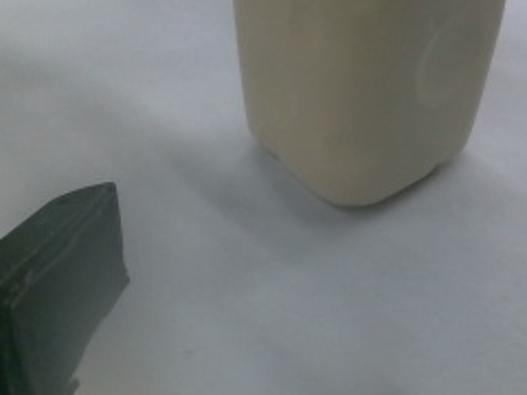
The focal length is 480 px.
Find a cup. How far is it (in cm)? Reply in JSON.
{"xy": [374, 40], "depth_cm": 13.7}
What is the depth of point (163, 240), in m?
0.183
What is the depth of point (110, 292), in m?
0.086
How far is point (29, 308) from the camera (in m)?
0.062
